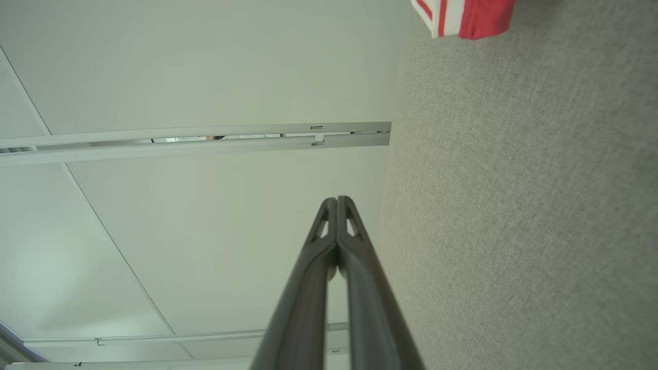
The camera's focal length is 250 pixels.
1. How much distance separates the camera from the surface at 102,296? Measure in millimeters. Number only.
1024
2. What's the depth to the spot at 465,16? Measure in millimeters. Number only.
131
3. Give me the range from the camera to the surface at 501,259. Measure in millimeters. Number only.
171
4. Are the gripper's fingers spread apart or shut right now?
Closed, with the tips together
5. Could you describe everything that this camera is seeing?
Two dark gripper fingers reach in from the bottom of the view. A plain grey, textured surface fills the right side, with part of a red and white item at its top edge. On the left are pale, smooth panels separated by thin seams and a narrow gap.
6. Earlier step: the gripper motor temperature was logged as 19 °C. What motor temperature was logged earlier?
19 °C
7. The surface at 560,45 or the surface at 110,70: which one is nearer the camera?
surface at 560,45
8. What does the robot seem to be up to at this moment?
It isn't clear, but the gripper is hovering with nothing in its grasp, perhaps before reaching for something.
